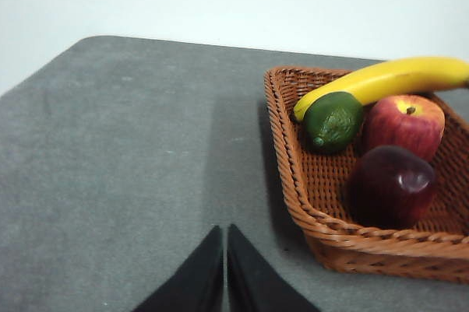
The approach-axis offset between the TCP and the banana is 30 centimeters.
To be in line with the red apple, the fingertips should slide 16 centimeters to the right.
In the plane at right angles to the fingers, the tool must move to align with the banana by 18 centimeters to the right and 0 centimeters up.
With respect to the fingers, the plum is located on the right.
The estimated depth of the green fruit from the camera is 35 centimeters.
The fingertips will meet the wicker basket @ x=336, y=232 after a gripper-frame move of 7 centimeters to the right, 5 centimeters down and 8 centimeters forward.
